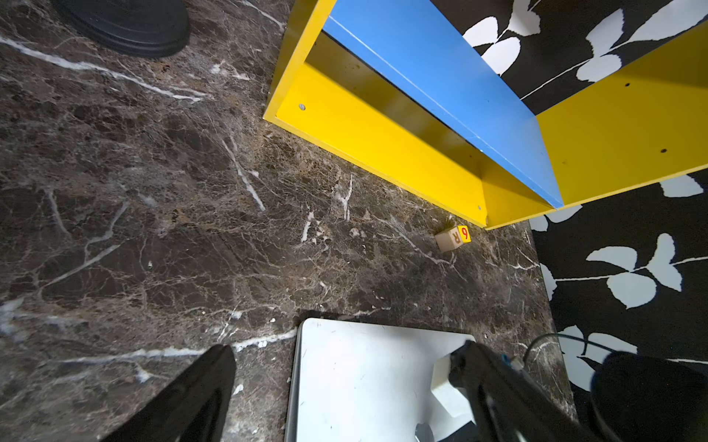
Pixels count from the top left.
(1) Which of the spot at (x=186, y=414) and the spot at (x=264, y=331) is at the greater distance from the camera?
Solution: spot at (x=264, y=331)
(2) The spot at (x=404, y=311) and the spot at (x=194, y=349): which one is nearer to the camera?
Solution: spot at (x=194, y=349)
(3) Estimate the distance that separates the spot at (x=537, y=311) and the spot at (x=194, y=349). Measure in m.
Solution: 0.680
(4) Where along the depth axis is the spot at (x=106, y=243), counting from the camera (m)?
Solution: 0.191
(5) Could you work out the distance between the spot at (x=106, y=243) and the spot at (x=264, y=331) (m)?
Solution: 0.143
